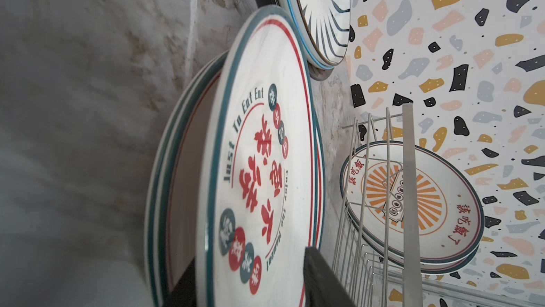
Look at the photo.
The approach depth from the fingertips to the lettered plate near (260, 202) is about 0.05 meters.
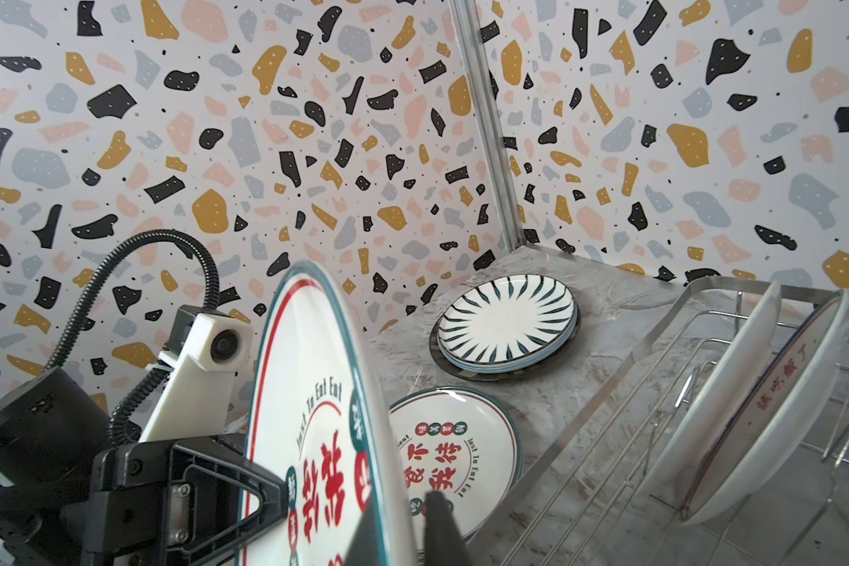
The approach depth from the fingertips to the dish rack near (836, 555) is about 0.10 meters.
